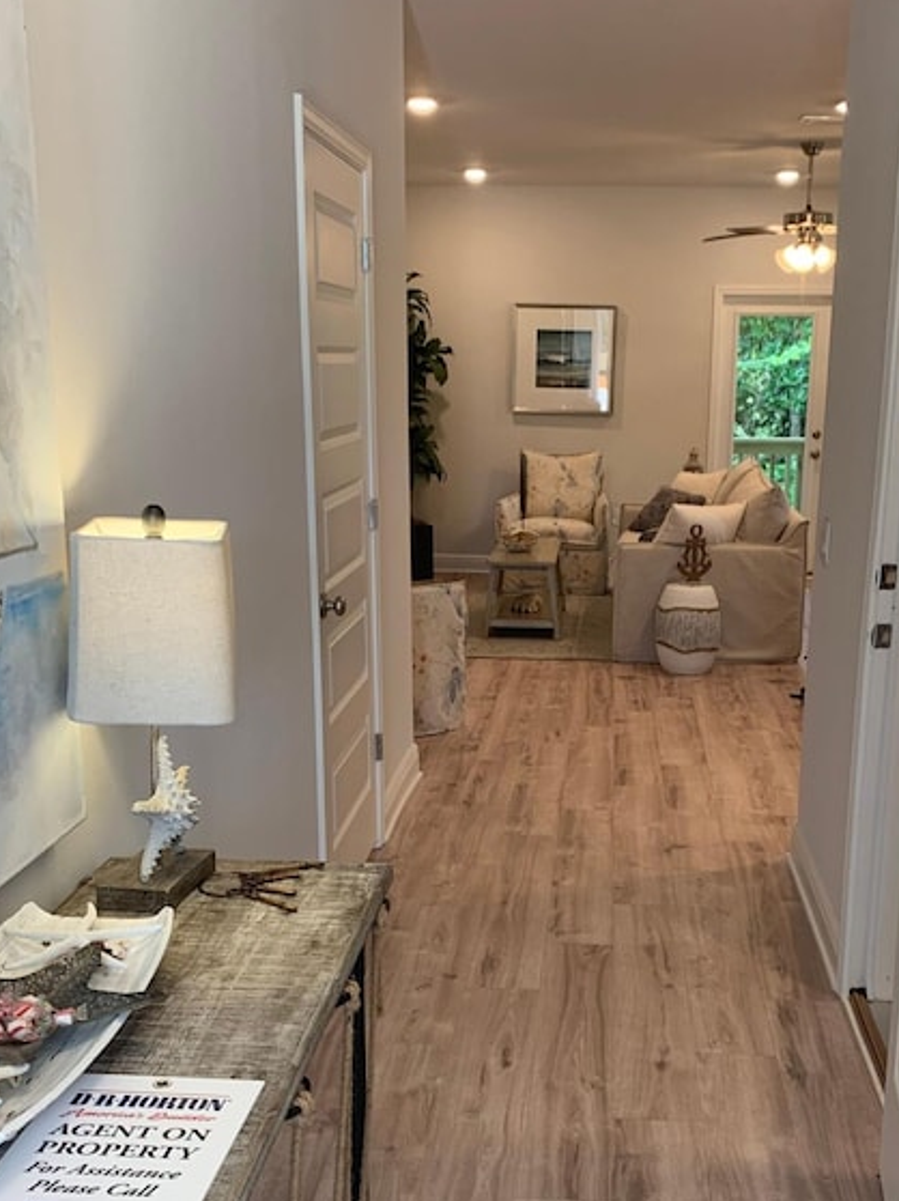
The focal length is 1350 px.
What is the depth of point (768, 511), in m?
7.15
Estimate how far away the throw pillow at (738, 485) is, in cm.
780.7
